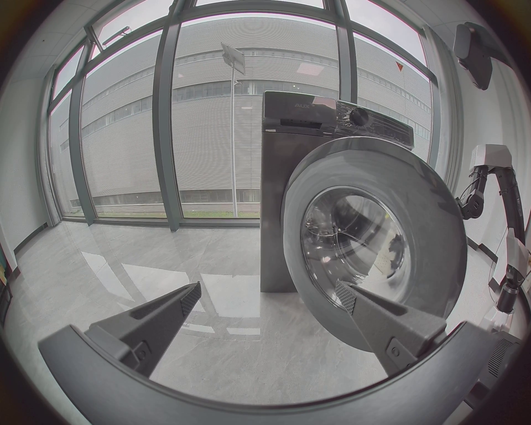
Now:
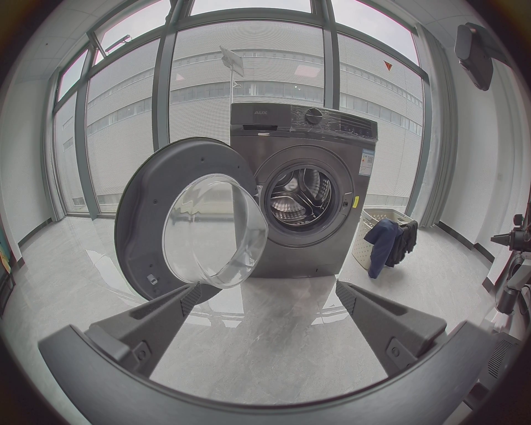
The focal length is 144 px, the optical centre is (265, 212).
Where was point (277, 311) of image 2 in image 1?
[307, 329]
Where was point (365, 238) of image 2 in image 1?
[389, 245]
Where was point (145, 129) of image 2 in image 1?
[144, 126]
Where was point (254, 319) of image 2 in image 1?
[284, 340]
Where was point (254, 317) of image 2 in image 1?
[283, 338]
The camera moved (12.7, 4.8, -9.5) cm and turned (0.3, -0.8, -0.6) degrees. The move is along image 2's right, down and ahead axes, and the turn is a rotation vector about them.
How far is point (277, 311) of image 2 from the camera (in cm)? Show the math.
Same point in image 1: (307, 329)
Lens distortion: too large to triangulate
Depth by eye ≈ 58.9 cm
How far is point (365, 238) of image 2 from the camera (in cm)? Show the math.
Same point in image 1: (389, 245)
Lens distortion: too large to triangulate
Depth by eye ≈ 73.2 cm
